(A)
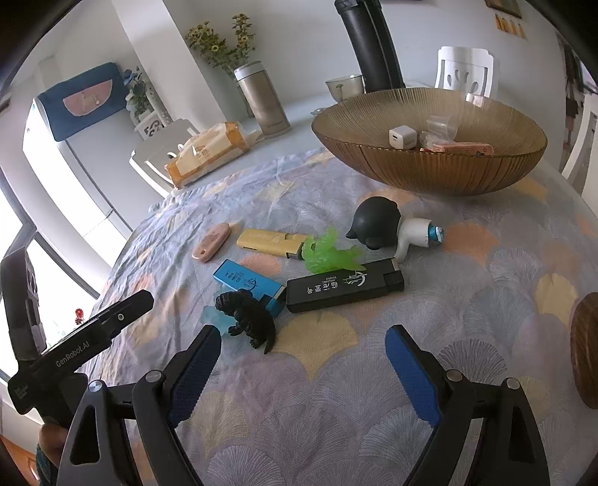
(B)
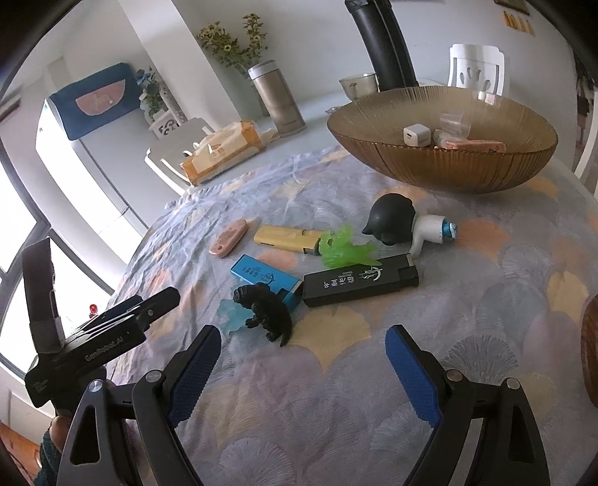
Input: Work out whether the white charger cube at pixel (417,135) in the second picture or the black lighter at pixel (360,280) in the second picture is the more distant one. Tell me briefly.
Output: The white charger cube, it's more distant.
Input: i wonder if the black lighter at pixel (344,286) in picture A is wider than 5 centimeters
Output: No.
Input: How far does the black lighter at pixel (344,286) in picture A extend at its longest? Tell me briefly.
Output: Somewhere around 8 centimeters.
